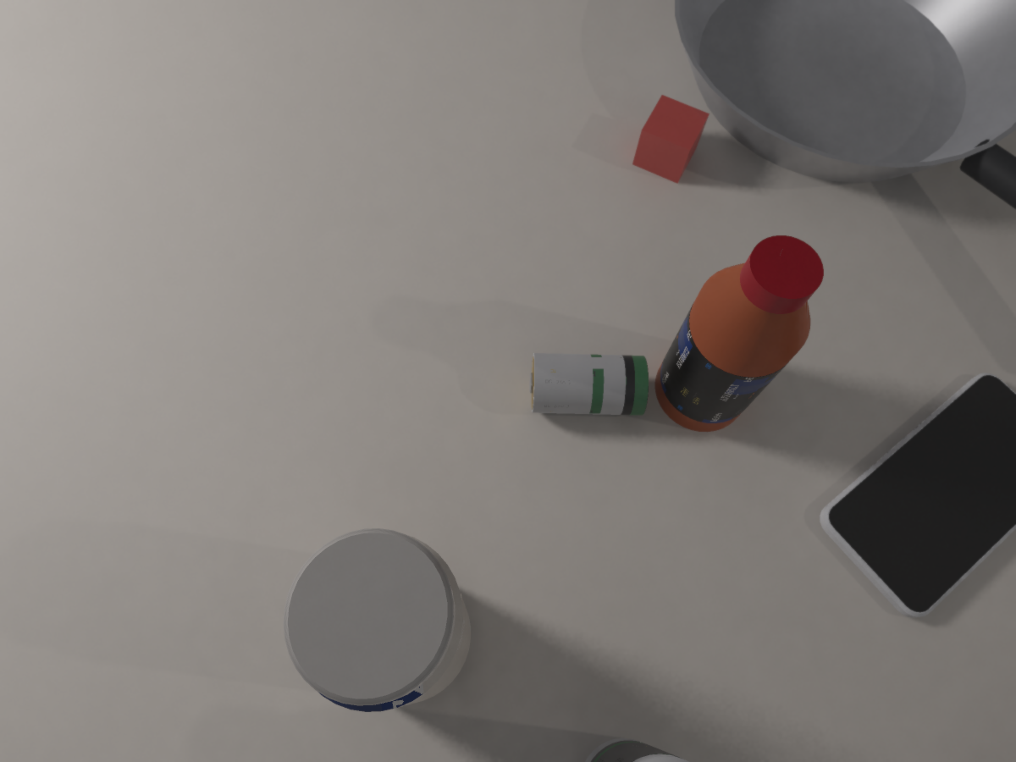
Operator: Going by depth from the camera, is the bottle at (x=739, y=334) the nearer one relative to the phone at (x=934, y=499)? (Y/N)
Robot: Y
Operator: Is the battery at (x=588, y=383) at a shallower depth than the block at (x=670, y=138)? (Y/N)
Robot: Y
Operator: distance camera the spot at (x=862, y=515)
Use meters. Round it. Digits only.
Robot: 0.38
